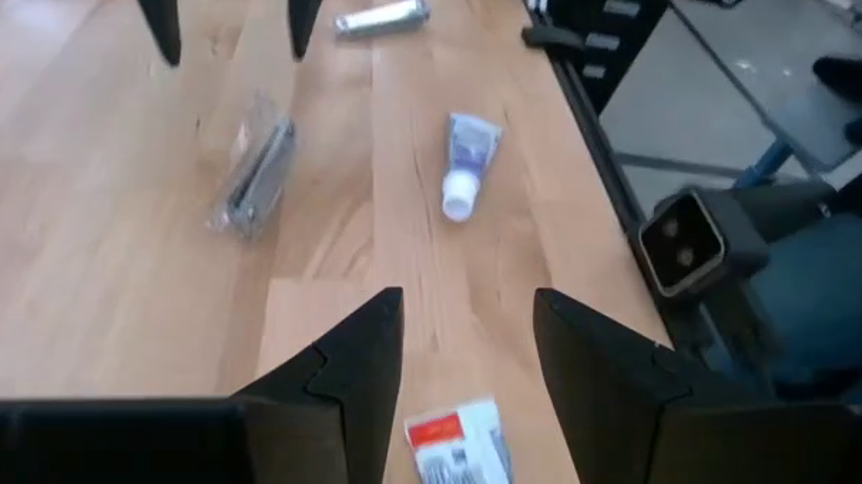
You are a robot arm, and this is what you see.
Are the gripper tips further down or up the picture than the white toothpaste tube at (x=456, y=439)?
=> Up.
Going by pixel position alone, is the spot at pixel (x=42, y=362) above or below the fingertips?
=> Below.
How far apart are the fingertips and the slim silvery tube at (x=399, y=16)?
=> About 31.1 cm.
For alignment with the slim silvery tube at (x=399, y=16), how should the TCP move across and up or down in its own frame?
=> 3.5 cm left, 9.1 cm up.
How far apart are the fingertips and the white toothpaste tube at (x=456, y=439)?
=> About 8.7 cm.
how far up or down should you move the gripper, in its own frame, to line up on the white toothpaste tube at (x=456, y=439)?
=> 7.7 cm down.
